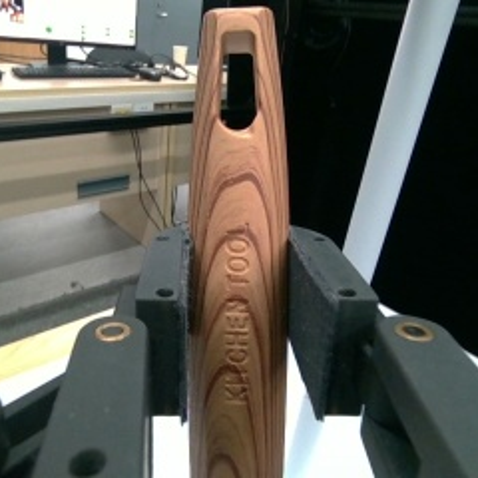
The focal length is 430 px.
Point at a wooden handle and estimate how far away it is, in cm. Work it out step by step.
Pixel: (239, 168)
Endpoints: (194, 242), (285, 242)
Size in pixels = 285 - 194 = 91 px
Physical size ≈ 2.1 cm
Distance = focal length * physical size / size in pixels = 430 * 2.1 / 91 = 9.9 cm
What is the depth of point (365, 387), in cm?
7.5
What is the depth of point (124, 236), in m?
2.01
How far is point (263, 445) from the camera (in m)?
0.10
